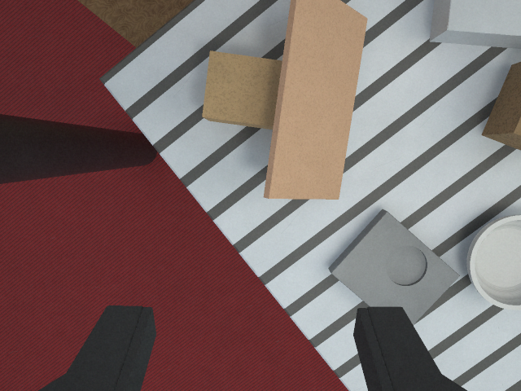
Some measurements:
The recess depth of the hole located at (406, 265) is 4 millimeters.
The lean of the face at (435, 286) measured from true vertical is 90°.
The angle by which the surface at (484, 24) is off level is 0°.
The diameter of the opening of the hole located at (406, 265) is 38 millimeters.
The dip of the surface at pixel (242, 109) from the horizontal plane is 0°.
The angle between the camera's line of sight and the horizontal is 84°.
